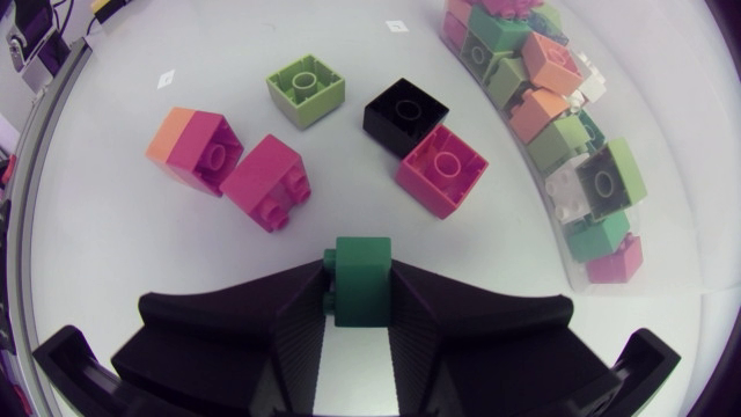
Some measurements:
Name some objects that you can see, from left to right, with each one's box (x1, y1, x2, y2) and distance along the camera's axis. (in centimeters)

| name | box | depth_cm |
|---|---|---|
| pink toy brick | [146, 108, 243, 197] | 10.1 |
| pink toy brick | [221, 134, 311, 233] | 9.8 |
| light green toy brick | [266, 54, 345, 130] | 12.9 |
| light green toy brick | [324, 237, 391, 328] | 8.6 |
| black toy brick | [362, 78, 448, 159] | 12.4 |
| pink toy brick | [395, 125, 487, 219] | 12.4 |
| pink toy brick | [443, 13, 468, 51] | 16.1 |
| light green toy brick | [468, 5, 531, 52] | 12.3 |
| light green toy brick | [486, 58, 529, 110] | 13.1 |
| orange toy brick | [509, 89, 568, 145] | 11.8 |
| orange toy brick | [521, 32, 582, 96] | 9.5 |
| light green toy brick | [527, 115, 589, 171] | 10.5 |
| white toy brick | [545, 154, 590, 225] | 11.0 |

